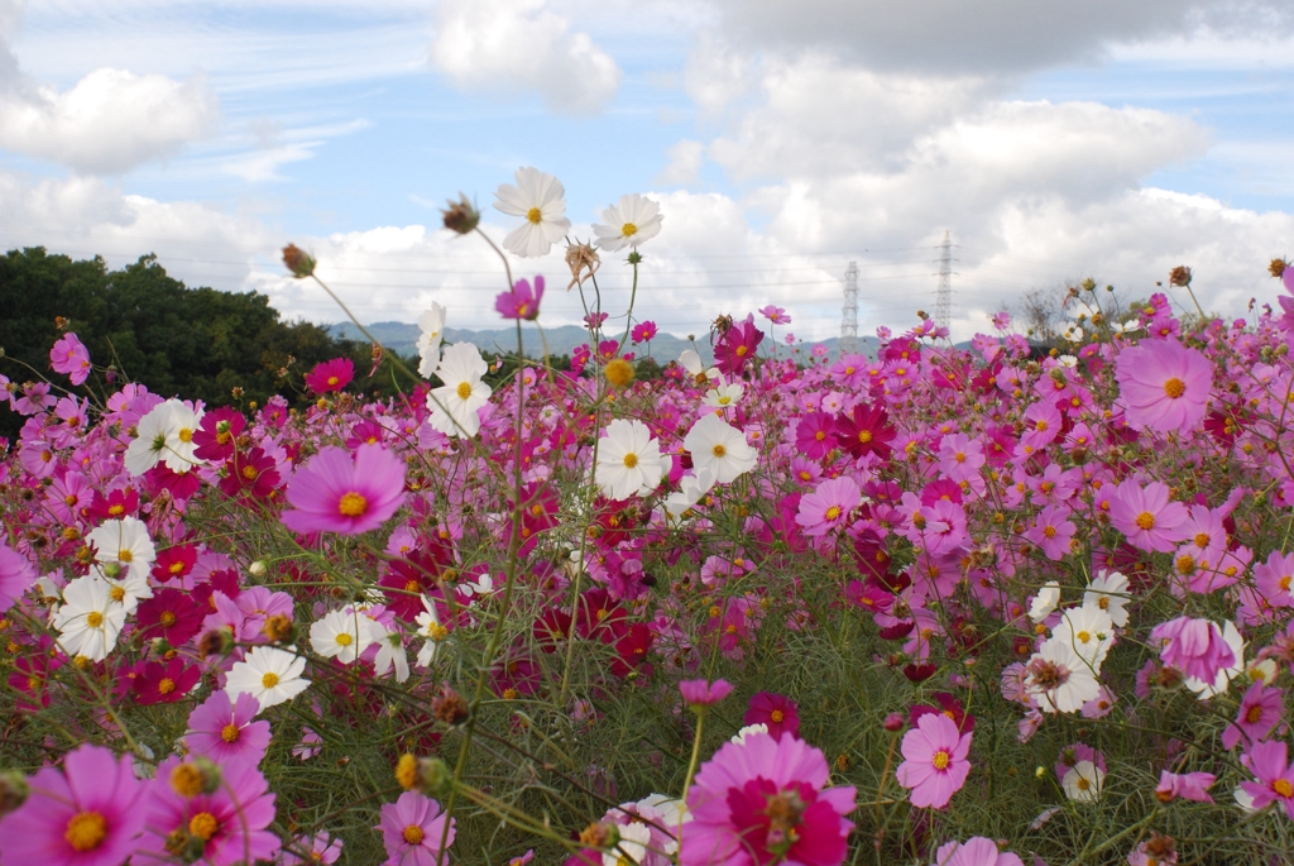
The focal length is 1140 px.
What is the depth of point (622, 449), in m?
0.998
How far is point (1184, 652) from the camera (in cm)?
84.5
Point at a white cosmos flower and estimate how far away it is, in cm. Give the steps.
Pixel: (460, 391)
Endpoints: (451, 435), (466, 343)
Size in pixels = sqrt((466 - 451)^2 + (435 - 343)^2) = 93 px
Real size: about 7.6 cm
Distance from the camera = focal length * real size / size in pixels = 1140 * 7.6 / 93 = 93.2 cm
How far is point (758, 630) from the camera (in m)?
1.147
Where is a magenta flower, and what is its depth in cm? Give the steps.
Pixel: (207, 816)
Endpoints: (145, 817), (273, 816)
Size in pixels = sqrt((273 - 145)^2 + (817 - 816)^2) = 128 px
Real size: about 7.2 cm
Distance from the camera = focal length * real size / size in pixels = 1140 * 7.2 / 128 = 64.1 cm
